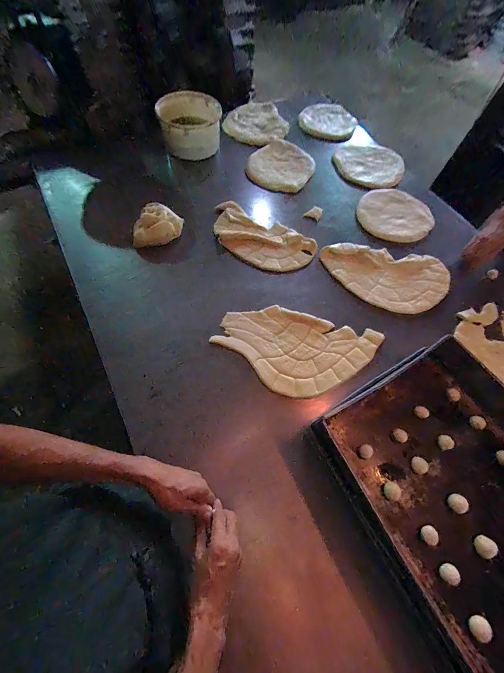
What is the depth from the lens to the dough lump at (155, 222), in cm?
84.9
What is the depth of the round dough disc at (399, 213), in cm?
93.9
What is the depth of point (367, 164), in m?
1.065
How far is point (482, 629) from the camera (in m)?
0.413
